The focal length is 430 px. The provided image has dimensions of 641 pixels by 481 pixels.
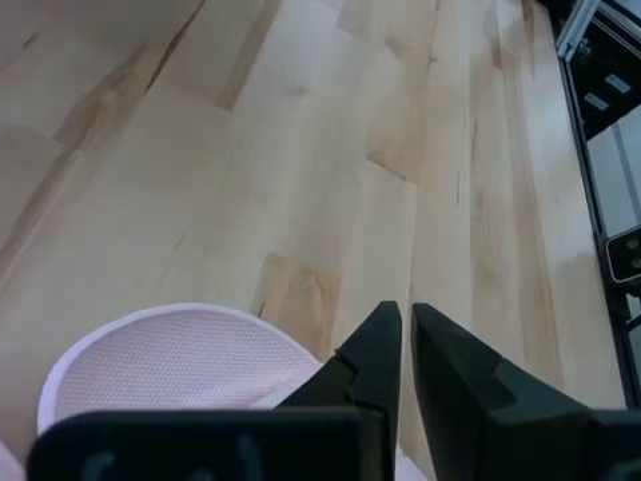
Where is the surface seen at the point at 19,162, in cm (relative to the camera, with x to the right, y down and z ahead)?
(-13.2, -3.4, 20.4)

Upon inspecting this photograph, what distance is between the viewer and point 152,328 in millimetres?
167

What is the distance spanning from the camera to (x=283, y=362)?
186mm

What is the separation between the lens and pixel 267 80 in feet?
0.946

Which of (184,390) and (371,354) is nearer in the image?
(371,354)

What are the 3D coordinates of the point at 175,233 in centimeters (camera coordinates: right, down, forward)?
(-6.9, -0.3, 21.7)

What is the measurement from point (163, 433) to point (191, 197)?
0.669 ft

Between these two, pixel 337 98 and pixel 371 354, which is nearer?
pixel 371 354

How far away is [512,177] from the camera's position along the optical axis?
0.355 meters

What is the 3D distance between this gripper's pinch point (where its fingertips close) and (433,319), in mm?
17

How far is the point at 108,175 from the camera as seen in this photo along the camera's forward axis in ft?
0.713

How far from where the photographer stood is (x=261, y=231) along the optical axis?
0.235m

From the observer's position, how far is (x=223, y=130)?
0.256m

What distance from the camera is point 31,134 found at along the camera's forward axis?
0.212m

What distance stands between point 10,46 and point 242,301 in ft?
0.554

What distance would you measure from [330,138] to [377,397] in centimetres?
24.5

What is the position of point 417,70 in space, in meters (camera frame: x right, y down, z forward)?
(0.084, -0.147, 0.368)

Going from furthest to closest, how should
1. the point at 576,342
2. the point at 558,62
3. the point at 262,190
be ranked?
the point at 558,62 > the point at 576,342 > the point at 262,190

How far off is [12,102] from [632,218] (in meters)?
2.659

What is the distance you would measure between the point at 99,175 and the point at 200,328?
0.312ft

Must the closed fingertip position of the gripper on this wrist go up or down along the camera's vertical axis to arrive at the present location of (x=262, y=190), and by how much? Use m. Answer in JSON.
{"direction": "up", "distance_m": 0.048}

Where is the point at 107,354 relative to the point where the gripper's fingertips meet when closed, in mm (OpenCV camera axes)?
(-96, 20, 51)

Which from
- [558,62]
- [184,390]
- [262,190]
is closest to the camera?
[184,390]

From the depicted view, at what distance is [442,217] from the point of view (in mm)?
298

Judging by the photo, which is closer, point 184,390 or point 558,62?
point 184,390

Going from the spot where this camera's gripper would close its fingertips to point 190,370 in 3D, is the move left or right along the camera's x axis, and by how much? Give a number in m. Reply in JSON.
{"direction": "left", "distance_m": 0.072}

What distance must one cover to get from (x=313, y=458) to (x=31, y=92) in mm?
247
